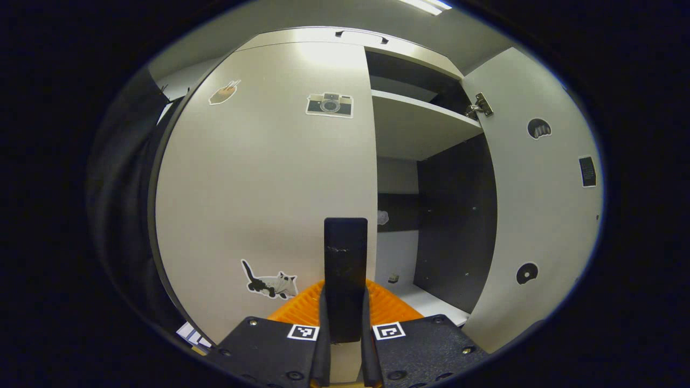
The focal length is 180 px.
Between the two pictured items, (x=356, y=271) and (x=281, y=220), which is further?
(x=281, y=220)

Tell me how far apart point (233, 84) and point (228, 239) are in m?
0.212

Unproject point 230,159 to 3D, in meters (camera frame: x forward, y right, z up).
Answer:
(0.134, -0.106, 0.040)

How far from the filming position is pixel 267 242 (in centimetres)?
13.4

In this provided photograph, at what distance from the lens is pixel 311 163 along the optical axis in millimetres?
148

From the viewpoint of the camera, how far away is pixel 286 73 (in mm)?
155

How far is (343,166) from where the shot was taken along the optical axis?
0.153m

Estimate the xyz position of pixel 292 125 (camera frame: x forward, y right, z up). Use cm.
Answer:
(14.8, -4.9, 7.8)

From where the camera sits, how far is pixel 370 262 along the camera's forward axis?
0.144m

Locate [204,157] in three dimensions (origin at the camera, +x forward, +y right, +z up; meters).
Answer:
(0.127, -0.140, 0.044)

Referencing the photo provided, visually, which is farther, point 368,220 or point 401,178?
point 401,178

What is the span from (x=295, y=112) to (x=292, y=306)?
0.189 metres

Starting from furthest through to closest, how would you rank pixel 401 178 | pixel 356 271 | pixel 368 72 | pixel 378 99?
pixel 401 178
pixel 368 72
pixel 378 99
pixel 356 271

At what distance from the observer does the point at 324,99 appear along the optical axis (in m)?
0.158

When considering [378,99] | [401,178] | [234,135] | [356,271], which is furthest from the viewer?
[401,178]

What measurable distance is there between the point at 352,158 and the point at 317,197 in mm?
52

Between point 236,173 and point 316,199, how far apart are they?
0.080m

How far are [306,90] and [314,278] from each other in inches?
8.65

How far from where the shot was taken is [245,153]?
13.7 centimetres

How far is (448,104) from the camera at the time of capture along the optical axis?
0.305 metres

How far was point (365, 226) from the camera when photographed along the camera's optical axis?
11.4cm

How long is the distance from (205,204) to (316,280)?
13.2 centimetres

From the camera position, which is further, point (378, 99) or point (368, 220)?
point (378, 99)
